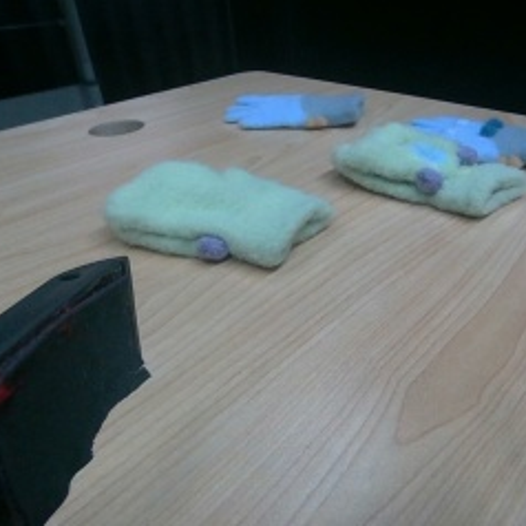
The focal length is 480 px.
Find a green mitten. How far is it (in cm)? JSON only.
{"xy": [195, 211], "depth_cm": 25.5}
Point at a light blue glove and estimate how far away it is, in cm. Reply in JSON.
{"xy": [257, 111], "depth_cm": 44.9}
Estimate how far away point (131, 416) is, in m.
0.16
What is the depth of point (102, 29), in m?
1.55
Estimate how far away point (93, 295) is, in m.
0.07
